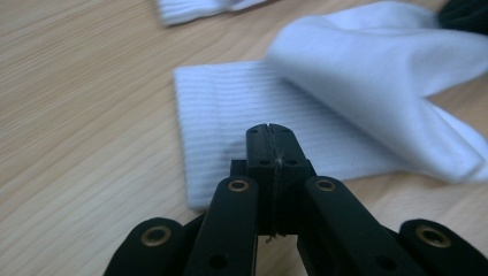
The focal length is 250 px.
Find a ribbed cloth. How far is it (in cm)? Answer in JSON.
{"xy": [352, 66], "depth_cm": 10.7}
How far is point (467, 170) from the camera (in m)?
0.09
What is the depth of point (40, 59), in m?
0.15
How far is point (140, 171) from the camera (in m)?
0.11
